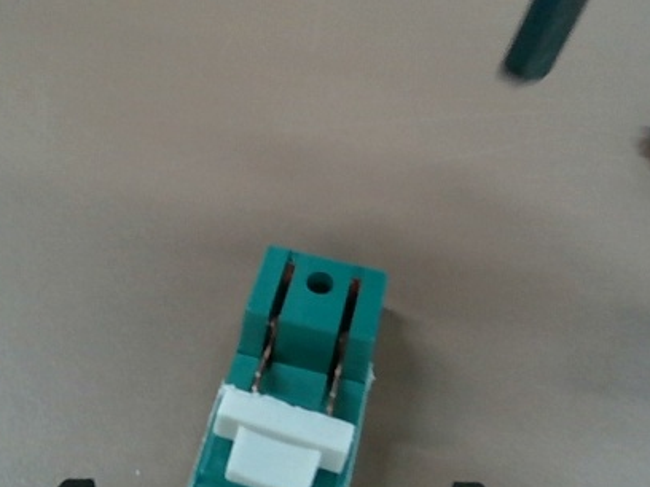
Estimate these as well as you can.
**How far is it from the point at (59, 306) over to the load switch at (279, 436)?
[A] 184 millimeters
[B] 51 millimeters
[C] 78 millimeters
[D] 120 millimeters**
[D]

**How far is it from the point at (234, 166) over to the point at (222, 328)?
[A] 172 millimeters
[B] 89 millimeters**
[B]

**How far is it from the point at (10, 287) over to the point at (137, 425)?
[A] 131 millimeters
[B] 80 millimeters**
[B]

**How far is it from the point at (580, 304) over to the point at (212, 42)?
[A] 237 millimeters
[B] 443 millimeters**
[A]

